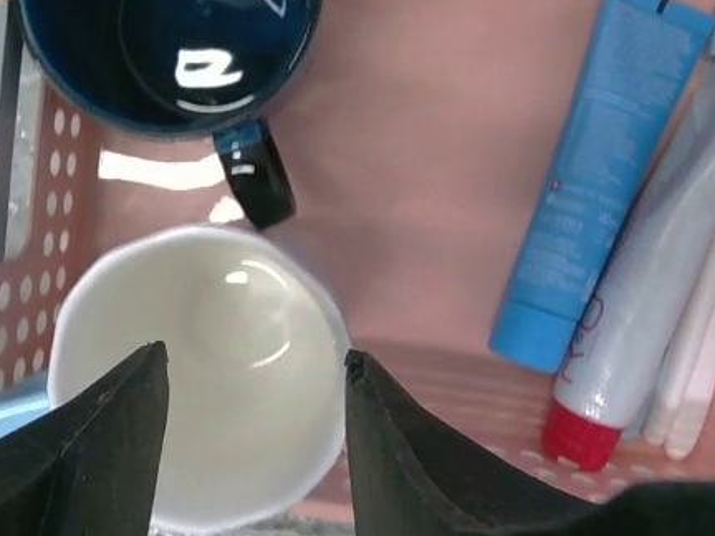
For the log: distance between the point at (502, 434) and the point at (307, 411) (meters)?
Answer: approx 0.14 m
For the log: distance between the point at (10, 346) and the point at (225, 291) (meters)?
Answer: approx 0.09 m
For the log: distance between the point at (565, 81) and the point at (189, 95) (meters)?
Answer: approx 0.15 m
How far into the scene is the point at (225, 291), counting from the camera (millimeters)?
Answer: Looks like 197 mm.
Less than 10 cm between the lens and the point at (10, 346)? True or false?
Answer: false
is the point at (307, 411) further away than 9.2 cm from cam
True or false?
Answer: true
